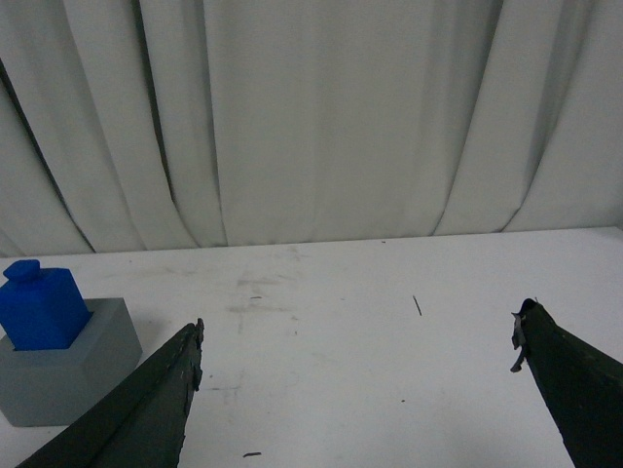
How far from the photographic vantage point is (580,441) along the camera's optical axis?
0.263ft

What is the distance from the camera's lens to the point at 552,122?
0.52 m

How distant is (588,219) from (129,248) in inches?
29.68

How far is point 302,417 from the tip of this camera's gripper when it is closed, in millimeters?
301

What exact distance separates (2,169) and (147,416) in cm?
59.5

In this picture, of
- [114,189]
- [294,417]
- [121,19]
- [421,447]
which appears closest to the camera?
[421,447]

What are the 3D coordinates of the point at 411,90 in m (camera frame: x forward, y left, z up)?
(0.480, -0.123, 0.184)

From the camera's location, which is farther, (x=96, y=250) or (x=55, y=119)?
(x=96, y=250)

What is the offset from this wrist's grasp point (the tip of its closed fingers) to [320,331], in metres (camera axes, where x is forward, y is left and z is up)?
(0.361, -0.003, -0.087)

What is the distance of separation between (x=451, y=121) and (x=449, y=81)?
5.2 cm

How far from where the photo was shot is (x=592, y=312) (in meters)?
0.47

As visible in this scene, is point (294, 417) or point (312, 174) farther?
point (312, 174)

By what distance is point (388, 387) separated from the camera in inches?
15.34

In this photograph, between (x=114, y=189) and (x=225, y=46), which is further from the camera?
(x=114, y=189)

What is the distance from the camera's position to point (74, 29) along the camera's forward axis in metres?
0.41

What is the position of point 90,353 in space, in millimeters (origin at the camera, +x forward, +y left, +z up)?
(337, 194, -100)

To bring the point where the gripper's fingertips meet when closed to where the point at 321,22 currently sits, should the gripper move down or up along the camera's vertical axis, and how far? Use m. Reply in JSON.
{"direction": "up", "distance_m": 0.265}

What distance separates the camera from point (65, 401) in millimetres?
345

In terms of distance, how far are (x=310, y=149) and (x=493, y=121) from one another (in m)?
0.24

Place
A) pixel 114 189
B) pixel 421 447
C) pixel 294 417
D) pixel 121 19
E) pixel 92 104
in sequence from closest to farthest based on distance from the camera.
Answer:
pixel 421 447, pixel 294 417, pixel 121 19, pixel 92 104, pixel 114 189

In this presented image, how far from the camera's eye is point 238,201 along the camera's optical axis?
1.856ft

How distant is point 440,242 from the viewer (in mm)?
624

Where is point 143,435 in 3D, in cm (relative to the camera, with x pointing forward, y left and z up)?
(7.2, 3.2, -3.7)

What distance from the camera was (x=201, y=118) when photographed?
19.23 inches

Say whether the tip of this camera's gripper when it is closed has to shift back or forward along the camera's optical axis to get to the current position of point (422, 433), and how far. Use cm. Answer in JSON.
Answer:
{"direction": "forward", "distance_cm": 24.5}

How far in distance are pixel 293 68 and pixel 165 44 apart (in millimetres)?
145

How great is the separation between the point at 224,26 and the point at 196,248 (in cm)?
33.5
